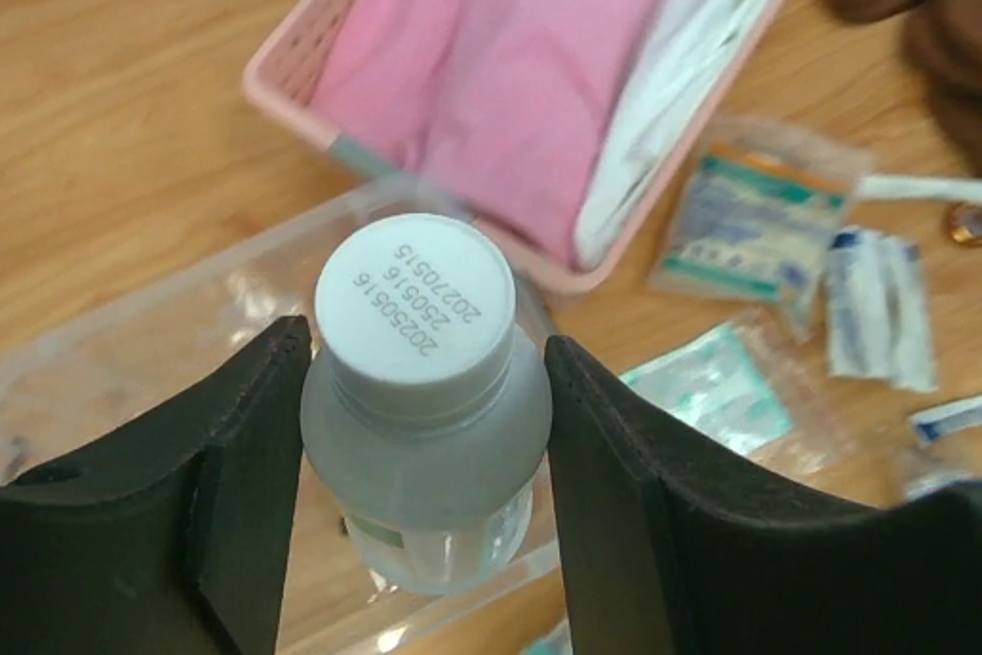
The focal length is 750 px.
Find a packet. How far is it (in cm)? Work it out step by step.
Location: (769, 195)
Edge pixels: (684, 190), (829, 244)
Size in pixels = √((829 - 684)² + (244 - 190)²) = 155 px
Actual size ≈ 8.0 cm
Depth = focal length · actual size / size in pixels = 750 · 8.0 / 155 = 38.7 cm
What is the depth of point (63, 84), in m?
0.479
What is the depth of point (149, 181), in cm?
45.3
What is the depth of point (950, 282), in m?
0.411
